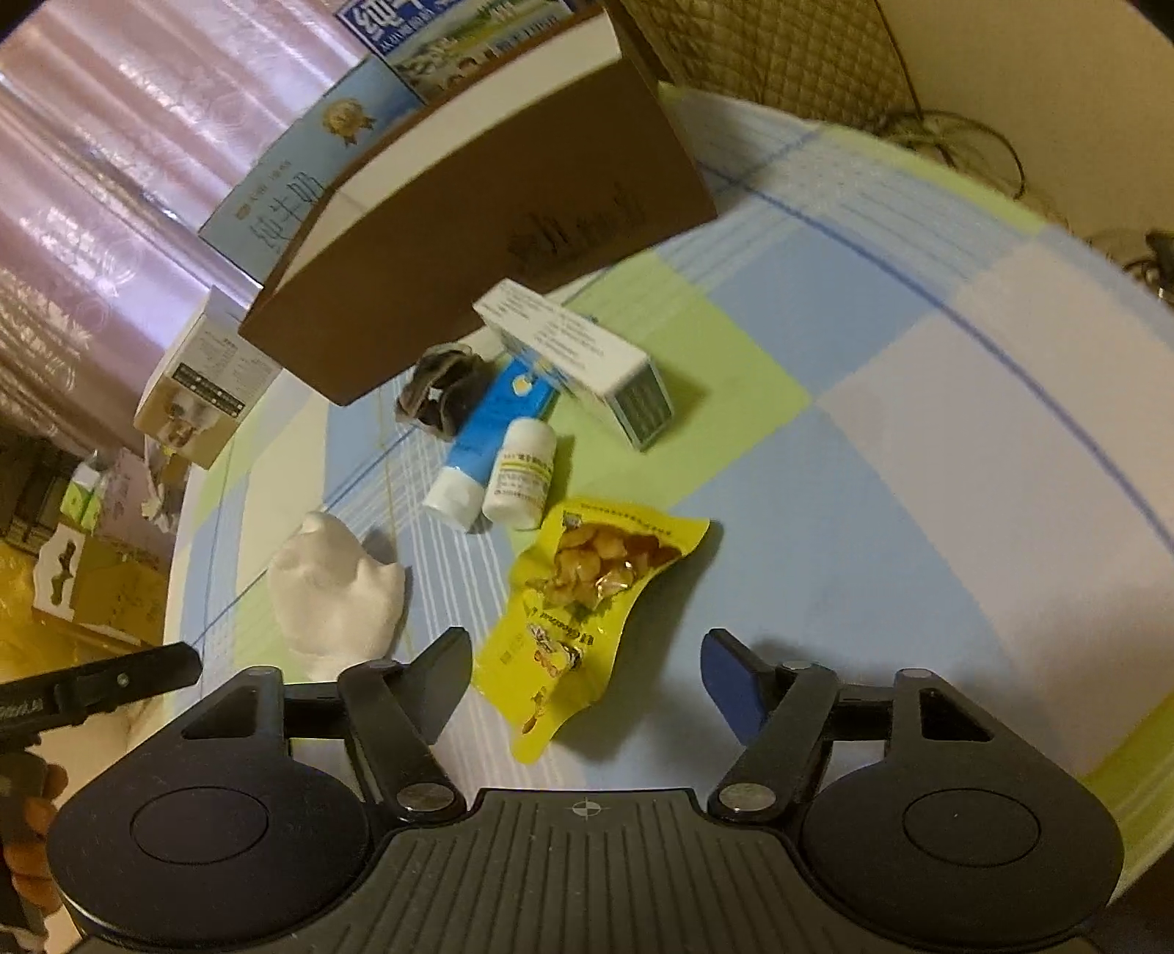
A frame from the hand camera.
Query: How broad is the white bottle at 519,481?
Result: 1.1 inches
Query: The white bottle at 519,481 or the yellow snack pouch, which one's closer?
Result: the yellow snack pouch
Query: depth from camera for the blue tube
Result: 11.9 inches
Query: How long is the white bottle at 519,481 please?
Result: 2.1 inches
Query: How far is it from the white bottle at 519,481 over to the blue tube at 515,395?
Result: 3.0 inches
